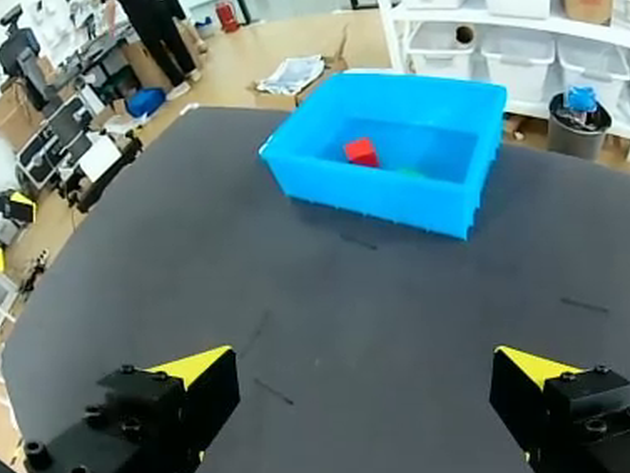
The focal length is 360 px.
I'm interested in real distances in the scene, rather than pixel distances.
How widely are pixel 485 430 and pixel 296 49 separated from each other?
300.9 cm

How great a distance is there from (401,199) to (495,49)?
1.315m

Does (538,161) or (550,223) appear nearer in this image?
(550,223)

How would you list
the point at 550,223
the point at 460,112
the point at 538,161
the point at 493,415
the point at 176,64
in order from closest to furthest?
the point at 493,415, the point at 550,223, the point at 538,161, the point at 460,112, the point at 176,64

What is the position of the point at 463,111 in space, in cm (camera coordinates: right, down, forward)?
(16.5, -14.4, 35.9)

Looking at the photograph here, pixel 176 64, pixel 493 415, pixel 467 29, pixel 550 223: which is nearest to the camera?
pixel 493 415

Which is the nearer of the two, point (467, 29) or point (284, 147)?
point (284, 147)

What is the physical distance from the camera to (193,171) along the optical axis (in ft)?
1.742

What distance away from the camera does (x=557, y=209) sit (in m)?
0.282

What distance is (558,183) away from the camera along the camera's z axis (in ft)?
0.975

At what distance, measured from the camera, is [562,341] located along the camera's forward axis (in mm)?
213

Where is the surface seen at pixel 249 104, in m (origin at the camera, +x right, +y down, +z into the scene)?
(-0.467, -0.886, 2.270)

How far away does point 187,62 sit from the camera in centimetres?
291.1

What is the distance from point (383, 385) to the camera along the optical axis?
250 mm

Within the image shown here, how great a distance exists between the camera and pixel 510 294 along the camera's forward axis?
0.254 metres

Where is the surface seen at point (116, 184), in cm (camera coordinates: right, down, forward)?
(-39.6, -9.6, 61.2)

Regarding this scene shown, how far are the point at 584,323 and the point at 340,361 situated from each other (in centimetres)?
20.2

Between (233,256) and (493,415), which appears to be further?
(233,256)

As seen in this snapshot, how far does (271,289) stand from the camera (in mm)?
342

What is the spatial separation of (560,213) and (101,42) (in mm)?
4129

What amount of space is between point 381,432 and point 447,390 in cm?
5.8

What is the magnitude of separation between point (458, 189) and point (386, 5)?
1351 millimetres

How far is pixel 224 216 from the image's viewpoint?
0.435 m
